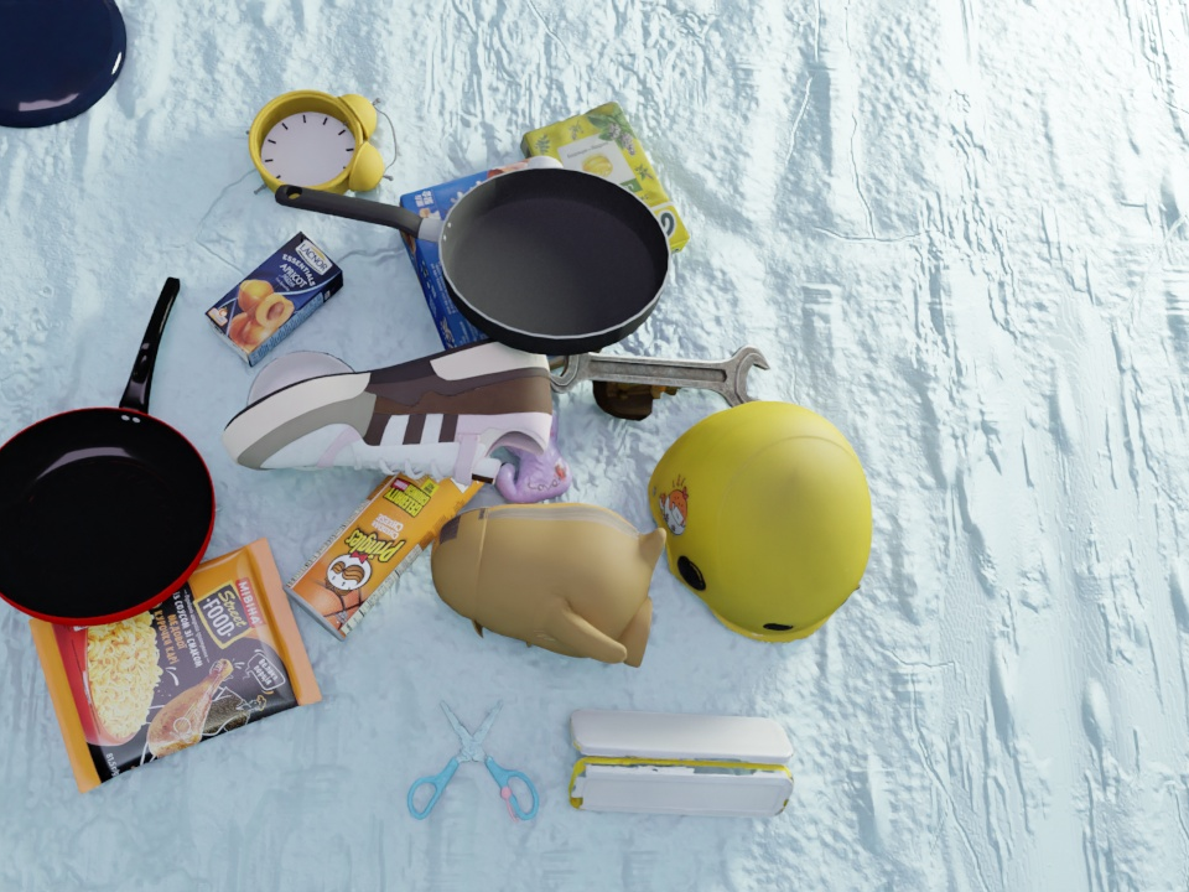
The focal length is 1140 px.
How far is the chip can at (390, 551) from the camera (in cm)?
106.2
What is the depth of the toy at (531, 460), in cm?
111.8
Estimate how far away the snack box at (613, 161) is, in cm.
119.5
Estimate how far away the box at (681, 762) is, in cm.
106.2
